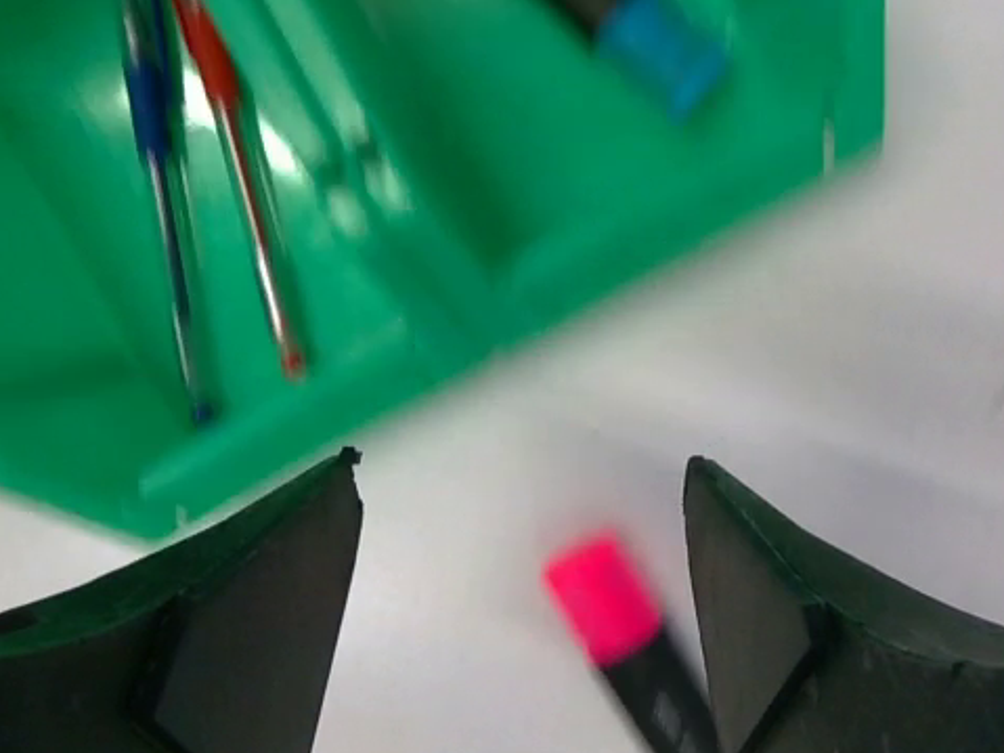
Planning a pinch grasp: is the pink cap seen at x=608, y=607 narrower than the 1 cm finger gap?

No.

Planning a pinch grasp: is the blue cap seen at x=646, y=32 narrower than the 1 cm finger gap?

No.

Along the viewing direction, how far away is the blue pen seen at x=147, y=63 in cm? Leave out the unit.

24.6

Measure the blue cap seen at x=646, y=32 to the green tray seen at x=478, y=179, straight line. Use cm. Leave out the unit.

6.5

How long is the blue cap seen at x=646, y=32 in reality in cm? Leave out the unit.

3.6

